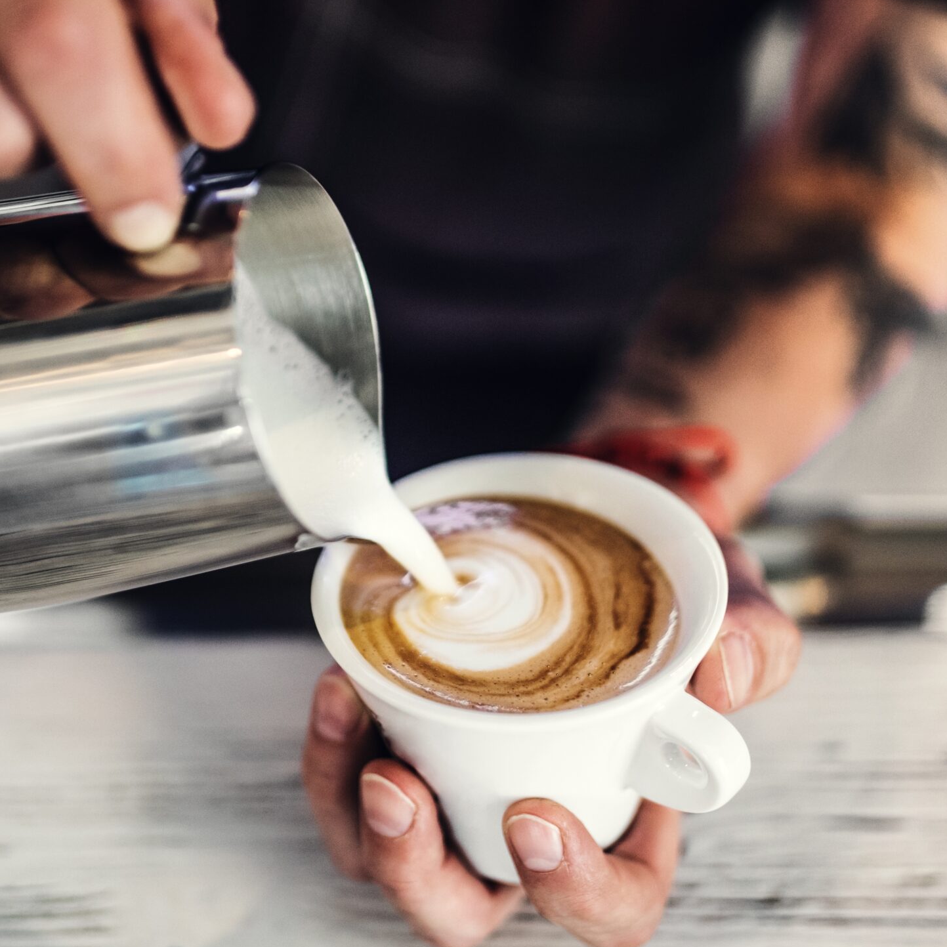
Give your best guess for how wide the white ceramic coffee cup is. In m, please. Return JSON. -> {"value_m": 0.089}
